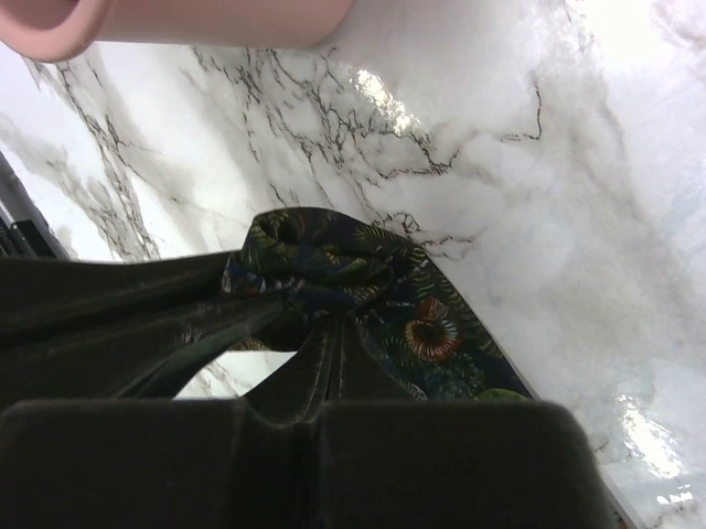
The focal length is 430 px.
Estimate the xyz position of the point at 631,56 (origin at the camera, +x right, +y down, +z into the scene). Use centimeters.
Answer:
(6.7, -5.1, 10.3)

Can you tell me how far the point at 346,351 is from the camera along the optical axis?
110 millimetres

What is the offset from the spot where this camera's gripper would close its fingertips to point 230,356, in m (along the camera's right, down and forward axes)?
(-0.057, 0.025, 0.067)

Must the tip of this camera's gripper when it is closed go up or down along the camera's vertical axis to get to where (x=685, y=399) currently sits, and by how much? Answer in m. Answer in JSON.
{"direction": "down", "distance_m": 0.018}

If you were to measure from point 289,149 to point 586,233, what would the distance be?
104 millimetres

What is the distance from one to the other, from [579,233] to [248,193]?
0.401 ft

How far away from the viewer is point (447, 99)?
0.418 feet

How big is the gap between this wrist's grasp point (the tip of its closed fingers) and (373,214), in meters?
0.040

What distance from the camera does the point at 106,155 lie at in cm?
21.7

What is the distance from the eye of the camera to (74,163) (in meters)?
0.233

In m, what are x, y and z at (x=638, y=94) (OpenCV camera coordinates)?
(0.069, -0.042, 0.105)

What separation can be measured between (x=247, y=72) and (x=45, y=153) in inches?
6.39

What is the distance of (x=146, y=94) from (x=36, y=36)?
0.124 metres

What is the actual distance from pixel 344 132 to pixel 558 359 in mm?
101

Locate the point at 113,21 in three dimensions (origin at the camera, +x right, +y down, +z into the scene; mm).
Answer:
(-40, -41, 71)

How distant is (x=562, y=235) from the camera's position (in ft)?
0.404

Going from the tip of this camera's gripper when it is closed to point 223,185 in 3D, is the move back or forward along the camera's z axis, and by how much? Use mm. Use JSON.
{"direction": "forward", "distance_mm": 34}

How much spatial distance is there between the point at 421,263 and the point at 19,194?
27.6 centimetres

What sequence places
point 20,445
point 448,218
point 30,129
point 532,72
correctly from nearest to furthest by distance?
point 20,445
point 532,72
point 448,218
point 30,129

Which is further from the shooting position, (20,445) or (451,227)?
(451,227)

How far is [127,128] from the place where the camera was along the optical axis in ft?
0.666

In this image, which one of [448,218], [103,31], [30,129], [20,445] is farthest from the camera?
[30,129]

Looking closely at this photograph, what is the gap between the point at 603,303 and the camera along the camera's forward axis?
12.3cm

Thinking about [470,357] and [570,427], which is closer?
[570,427]

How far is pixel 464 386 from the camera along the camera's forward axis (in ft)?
0.471

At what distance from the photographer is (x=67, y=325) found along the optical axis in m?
0.075

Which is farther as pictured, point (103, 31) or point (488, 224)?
point (488, 224)
